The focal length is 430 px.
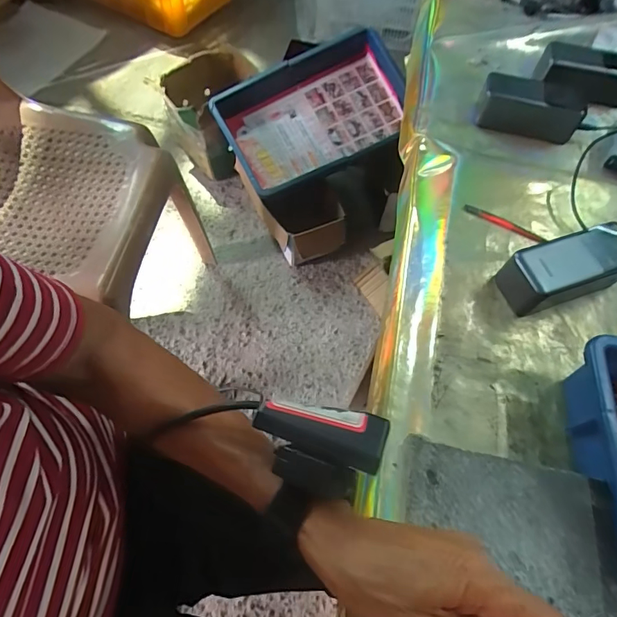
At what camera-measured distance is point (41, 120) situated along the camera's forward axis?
69.0 centimetres

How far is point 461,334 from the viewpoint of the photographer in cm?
43.0

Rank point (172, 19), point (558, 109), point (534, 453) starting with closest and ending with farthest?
1. point (534, 453)
2. point (558, 109)
3. point (172, 19)

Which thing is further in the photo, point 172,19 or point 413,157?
point 172,19

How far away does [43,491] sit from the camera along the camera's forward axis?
0.248 metres

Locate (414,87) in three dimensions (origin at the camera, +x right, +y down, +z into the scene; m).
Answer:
(0.162, -0.337, 0.650)

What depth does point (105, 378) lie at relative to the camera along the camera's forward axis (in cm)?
27.2

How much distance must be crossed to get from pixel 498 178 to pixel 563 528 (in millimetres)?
394

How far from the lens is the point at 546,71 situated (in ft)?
1.919

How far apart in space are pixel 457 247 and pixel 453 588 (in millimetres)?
357

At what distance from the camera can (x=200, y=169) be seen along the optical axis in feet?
3.786

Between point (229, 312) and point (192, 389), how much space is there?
75.0cm

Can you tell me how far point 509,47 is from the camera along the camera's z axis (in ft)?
2.116

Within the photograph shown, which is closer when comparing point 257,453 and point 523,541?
point 257,453

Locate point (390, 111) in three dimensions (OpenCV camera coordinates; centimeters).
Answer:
(19.2, -45.9, 99.6)

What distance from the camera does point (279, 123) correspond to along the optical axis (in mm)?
1013

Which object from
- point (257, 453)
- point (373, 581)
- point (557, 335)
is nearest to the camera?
point (373, 581)

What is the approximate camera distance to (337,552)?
8.40 inches

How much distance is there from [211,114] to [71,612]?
94.7cm

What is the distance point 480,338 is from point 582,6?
65.2cm

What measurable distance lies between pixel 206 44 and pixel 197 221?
2.197ft

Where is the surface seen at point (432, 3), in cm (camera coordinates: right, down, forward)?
(20.4, -49.8, 69.3)

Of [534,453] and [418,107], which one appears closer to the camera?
[534,453]
